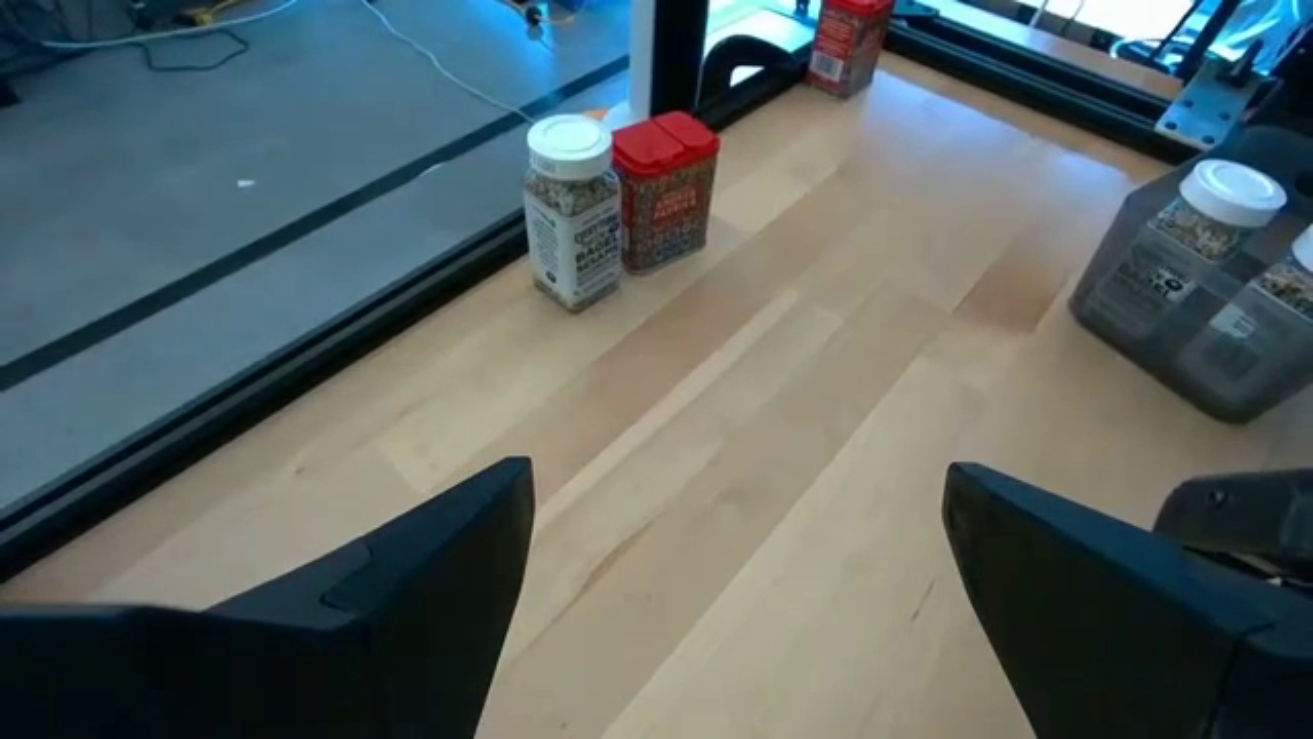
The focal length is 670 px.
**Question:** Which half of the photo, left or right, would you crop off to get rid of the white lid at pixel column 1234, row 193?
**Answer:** right

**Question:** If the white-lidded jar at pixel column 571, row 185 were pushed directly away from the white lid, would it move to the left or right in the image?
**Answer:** left

